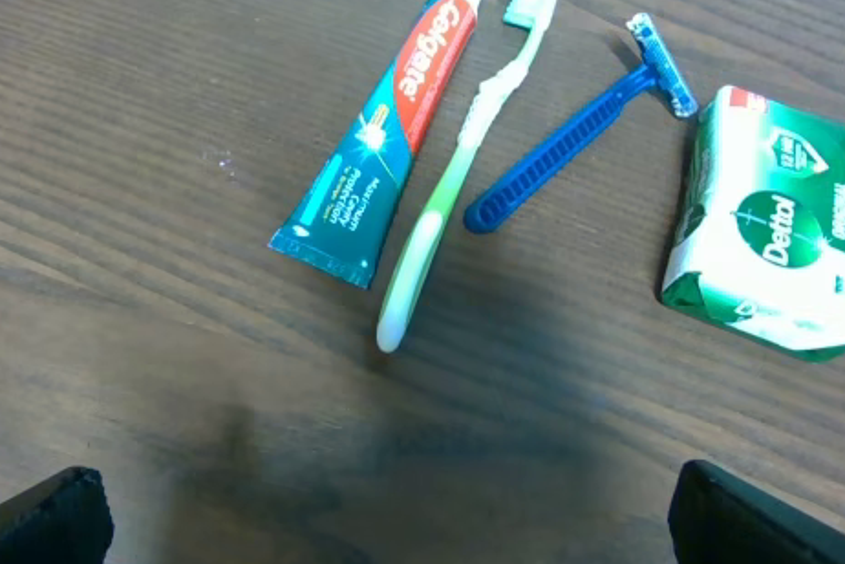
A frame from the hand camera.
Prompt: Is the blue razor @ [657, 74] farther from the gripper's fingertips than 40 centimeters, taking the shortest straight path?
Response: no

Prompt: Based on the image, should the gripper go left or right to retreat from the red-and-teal toothpaste tube @ [331, 235]?
Response: right

Prompt: quick one: in the image, would the red-and-teal toothpaste tube @ [331, 235] go down or up to get to the blue razor @ [657, 74]?
Response: up

